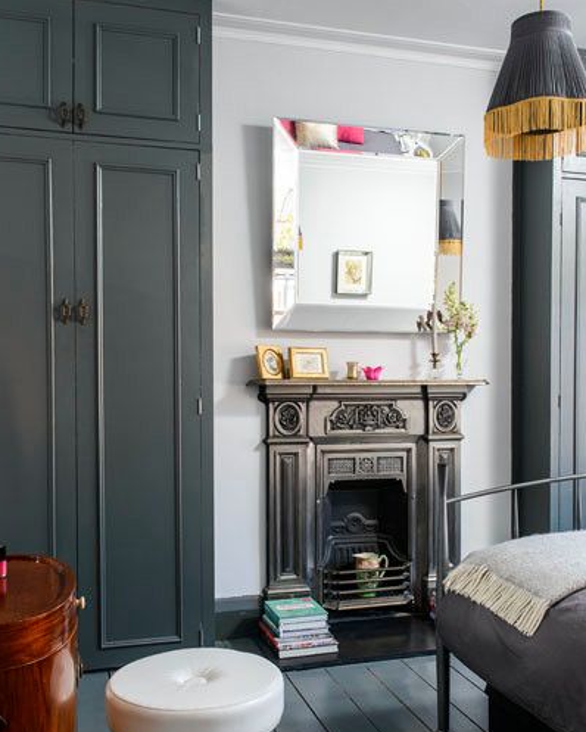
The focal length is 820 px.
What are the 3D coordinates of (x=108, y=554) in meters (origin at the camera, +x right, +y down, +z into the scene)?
(-0.75, 0.76, 3.33)

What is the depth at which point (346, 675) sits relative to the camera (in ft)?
10.8

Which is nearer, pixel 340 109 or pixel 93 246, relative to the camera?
pixel 93 246

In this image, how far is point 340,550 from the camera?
13.1ft

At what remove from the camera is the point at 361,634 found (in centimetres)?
373

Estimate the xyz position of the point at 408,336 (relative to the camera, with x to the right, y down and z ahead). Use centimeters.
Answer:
(57, -15, 407)

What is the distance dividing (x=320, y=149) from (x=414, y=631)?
227 cm

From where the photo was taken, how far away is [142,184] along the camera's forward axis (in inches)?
134

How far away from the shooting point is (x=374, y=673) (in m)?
3.29

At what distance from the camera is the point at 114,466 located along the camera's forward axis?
335 cm

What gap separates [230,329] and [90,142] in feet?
3.31

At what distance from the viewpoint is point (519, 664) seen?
215cm

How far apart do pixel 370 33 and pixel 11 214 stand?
1867 mm

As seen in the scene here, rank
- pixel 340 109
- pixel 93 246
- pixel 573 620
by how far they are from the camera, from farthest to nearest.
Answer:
pixel 340 109 > pixel 93 246 > pixel 573 620

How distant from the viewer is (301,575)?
12.5ft

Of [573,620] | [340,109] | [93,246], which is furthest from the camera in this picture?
[340,109]

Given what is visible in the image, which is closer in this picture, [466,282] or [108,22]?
[108,22]

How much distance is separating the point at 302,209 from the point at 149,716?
2.55m

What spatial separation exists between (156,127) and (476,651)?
235cm

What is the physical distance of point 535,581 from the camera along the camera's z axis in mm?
2244

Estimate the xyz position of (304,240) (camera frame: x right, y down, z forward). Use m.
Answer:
(0.05, -0.58, 3.85)

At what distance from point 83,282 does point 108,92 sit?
770 millimetres

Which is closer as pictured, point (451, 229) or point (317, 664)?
point (317, 664)
